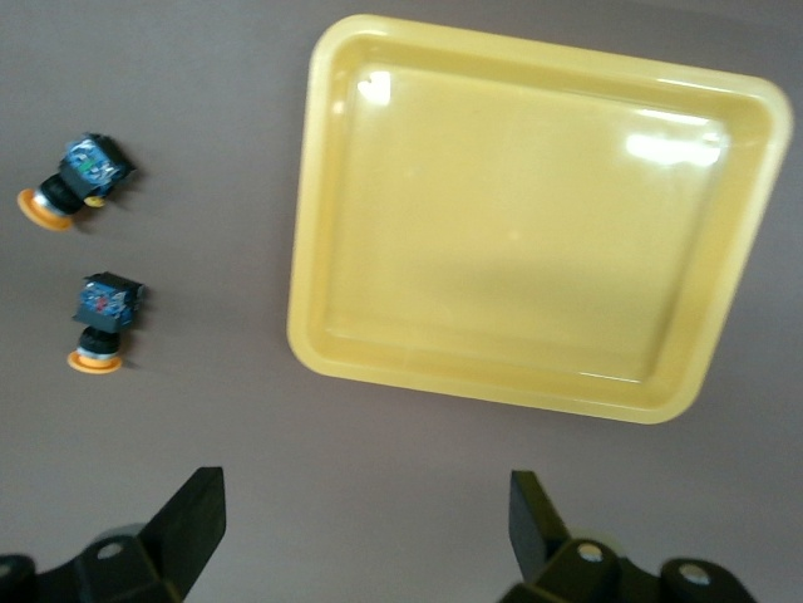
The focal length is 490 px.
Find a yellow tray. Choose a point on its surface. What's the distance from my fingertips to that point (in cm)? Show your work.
Where the fingertips would meet: at (372, 480), depth ≈ 16.4 cm
Yellow tray: at (531, 214), depth ≈ 38.0 cm
Ahead = object depth - fingertip depth = 38.0 - 16.4 = 21.6 cm
Right of the fingertips ≈ 11.0 cm
Down from the fingertips ≈ -13.0 cm
Straight-line distance = √(ahead² + right² + down²) = √(21.6² + 11.0² + (-13.0)²) = 27.5 cm
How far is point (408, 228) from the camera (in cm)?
38.7
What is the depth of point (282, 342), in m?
0.421
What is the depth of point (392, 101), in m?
0.361
